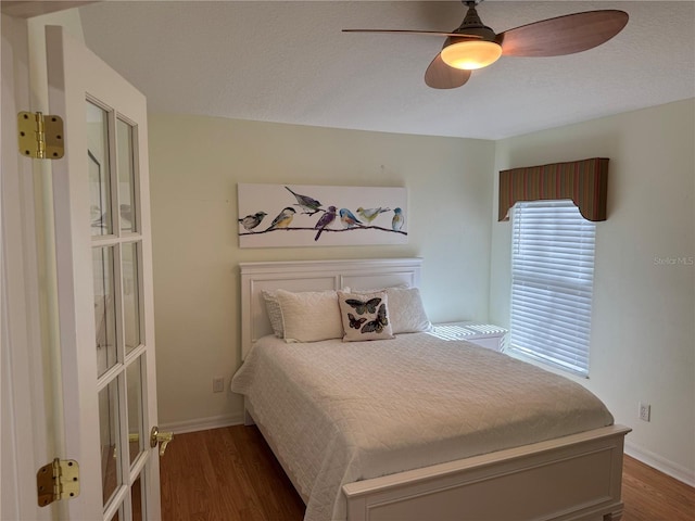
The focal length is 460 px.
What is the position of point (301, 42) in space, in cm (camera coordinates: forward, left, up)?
(198, 20, 93)

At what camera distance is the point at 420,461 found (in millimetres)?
1911

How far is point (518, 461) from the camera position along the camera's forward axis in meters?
2.04

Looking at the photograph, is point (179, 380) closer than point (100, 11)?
No

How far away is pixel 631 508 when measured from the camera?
8.37 feet

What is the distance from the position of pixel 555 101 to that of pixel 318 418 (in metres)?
2.37

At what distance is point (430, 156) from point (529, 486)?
9.10 feet

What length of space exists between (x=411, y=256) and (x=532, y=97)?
5.55ft

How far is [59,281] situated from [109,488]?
0.62 meters

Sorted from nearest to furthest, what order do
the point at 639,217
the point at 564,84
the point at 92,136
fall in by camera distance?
the point at 92,136, the point at 564,84, the point at 639,217

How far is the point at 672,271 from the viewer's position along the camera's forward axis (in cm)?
287

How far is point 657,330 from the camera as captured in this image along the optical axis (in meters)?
2.97

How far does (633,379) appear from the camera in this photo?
123 inches

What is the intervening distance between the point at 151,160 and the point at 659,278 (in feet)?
11.4

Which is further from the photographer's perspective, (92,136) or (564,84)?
(564,84)

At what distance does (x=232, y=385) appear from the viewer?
11.2 ft

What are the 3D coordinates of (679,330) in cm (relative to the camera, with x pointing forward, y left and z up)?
(285, -203, -43)

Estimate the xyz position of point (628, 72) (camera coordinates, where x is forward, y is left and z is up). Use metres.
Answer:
(2.33, -1.41, 0.95)

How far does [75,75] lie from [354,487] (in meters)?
1.59

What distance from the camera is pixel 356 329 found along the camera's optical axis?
322 cm

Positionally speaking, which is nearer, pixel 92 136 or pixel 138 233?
pixel 92 136

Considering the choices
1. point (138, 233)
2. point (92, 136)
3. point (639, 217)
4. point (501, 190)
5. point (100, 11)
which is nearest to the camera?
point (92, 136)

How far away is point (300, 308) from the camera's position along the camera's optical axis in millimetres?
3260
